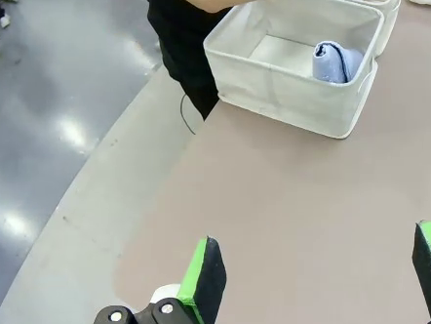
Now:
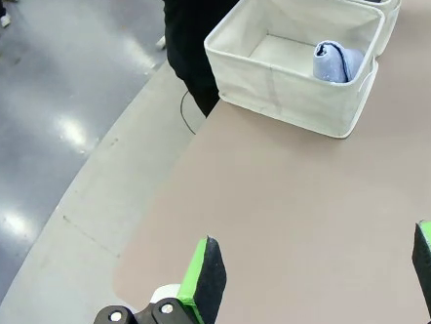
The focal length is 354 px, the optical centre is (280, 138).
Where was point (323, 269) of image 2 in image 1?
[322, 269]
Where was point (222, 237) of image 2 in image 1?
[222, 237]
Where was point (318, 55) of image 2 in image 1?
[317, 55]
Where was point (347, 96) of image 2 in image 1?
[347, 96]
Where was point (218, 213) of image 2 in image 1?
[218, 213]
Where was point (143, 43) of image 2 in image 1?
[143, 44]
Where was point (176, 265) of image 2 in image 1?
[175, 266]
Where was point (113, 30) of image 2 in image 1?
[113, 31]
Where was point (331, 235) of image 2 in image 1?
[330, 235]
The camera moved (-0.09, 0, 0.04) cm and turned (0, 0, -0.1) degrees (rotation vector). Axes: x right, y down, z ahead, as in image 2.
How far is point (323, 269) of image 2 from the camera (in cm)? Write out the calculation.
Same point in image 1: (322, 269)
Lens distortion: too large to triangulate
Depth by eye ≈ 51.1 cm
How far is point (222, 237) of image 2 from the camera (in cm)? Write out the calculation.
Same point in image 1: (222, 237)
Lens distortion: too large to triangulate
Depth by eye ≈ 55.1 cm
